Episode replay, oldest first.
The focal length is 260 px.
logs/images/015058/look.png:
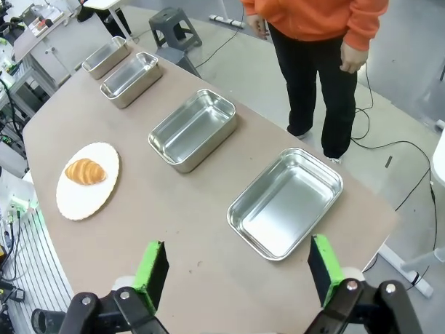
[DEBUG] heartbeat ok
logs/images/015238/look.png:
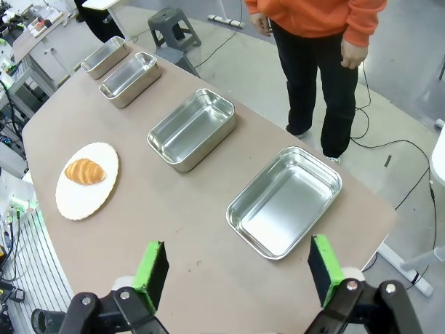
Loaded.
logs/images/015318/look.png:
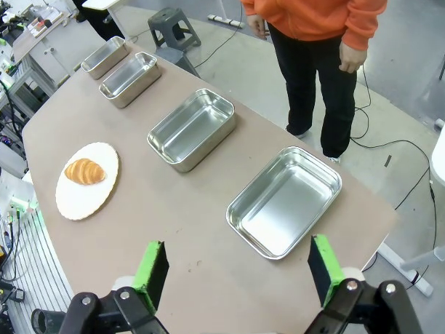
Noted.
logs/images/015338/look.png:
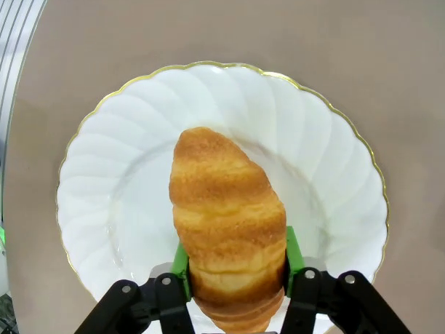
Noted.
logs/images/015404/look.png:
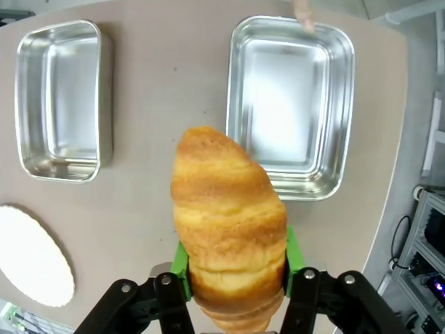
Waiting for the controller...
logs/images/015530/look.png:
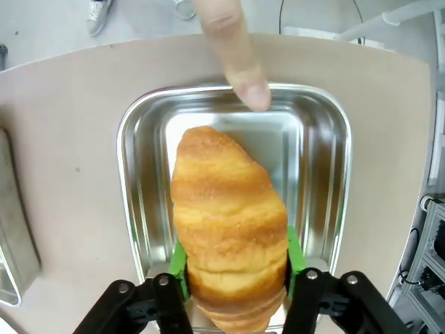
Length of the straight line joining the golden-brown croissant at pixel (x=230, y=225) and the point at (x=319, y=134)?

Around 3.6 in.

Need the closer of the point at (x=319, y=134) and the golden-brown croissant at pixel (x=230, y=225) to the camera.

the golden-brown croissant at pixel (x=230, y=225)

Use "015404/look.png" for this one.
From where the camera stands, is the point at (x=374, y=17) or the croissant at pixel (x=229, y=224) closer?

Should be the croissant at pixel (x=229, y=224).

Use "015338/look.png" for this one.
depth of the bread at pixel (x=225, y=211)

It's roughly 4.3 in from the lens.

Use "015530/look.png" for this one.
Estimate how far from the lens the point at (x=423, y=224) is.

Somewhere near 44.8 in.

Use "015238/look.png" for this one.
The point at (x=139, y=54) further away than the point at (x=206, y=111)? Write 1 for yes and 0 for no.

1

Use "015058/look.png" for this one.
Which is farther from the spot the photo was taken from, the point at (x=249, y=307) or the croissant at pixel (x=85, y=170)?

I think the croissant at pixel (x=85, y=170).

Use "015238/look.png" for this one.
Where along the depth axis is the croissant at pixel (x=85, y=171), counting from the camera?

Somewhere near 23.4 in.

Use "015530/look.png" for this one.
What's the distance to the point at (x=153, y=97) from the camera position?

About 5.0 in from the camera.

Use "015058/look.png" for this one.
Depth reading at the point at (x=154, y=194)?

About 21.8 in from the camera.

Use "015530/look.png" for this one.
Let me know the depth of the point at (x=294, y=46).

About 6.7 in from the camera.

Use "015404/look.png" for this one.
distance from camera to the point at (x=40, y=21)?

10.5 in, roughly.

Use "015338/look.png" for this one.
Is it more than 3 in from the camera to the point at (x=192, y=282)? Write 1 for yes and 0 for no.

1

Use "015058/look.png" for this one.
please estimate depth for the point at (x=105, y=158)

Its depth is about 25.2 in.

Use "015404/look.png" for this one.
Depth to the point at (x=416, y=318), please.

It's about 60.0 in away.

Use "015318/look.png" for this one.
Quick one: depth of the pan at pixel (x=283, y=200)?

About 18.6 in.

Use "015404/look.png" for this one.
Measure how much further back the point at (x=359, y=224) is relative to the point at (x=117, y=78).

by 1.9 in

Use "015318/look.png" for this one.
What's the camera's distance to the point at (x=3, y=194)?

30.8 in from the camera.

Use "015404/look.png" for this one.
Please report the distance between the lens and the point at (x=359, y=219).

The camera is 13.3 in from the point at (x=359, y=219).

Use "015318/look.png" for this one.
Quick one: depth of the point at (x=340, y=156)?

Estimated at 54.1 in.

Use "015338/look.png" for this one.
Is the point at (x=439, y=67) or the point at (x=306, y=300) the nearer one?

The point at (x=306, y=300).

